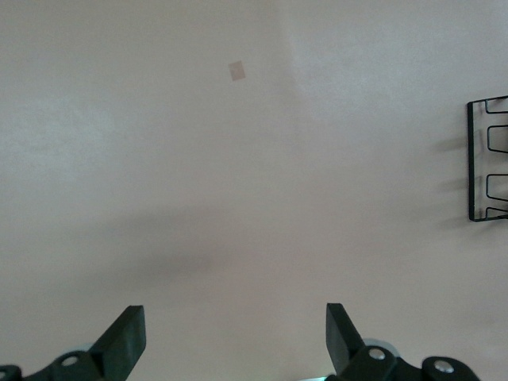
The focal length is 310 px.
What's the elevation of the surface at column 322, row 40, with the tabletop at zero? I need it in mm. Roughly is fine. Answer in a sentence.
Its height is 0 mm.
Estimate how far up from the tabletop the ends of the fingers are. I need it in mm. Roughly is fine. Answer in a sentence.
The tips are 418 mm up.
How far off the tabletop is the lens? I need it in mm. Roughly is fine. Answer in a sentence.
The camera is at 569 mm.
